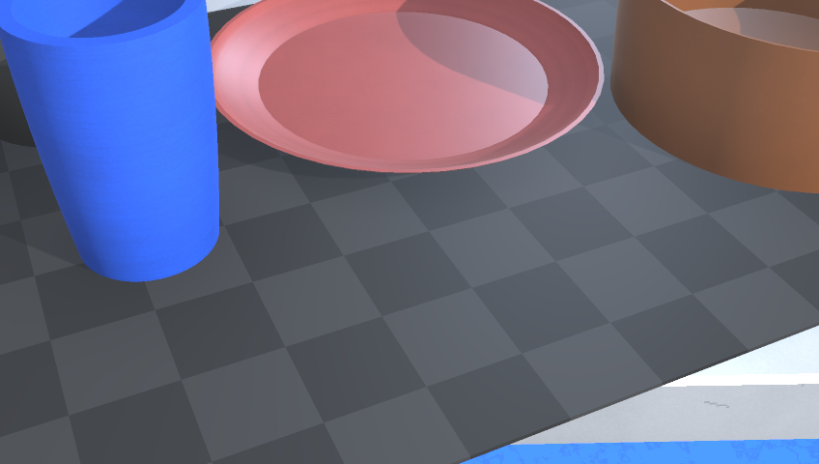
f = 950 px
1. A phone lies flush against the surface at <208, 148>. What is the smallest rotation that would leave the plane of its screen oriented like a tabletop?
86 deg.
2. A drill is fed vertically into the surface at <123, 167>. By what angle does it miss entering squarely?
86 deg.
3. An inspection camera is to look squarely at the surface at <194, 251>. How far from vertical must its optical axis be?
84 deg.
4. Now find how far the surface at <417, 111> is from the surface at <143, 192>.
128 mm.
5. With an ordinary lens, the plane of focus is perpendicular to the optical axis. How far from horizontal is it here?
51 deg.
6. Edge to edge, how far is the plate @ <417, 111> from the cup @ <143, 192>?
25 mm.
